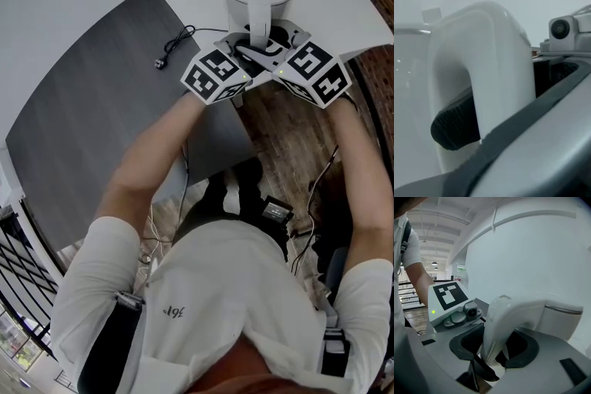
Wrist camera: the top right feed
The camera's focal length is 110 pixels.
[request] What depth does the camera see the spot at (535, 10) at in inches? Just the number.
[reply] 30.2
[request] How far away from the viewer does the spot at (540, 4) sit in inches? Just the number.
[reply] 29.9
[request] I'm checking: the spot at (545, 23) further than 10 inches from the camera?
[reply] yep
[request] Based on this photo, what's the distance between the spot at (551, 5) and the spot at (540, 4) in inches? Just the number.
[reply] 4.1
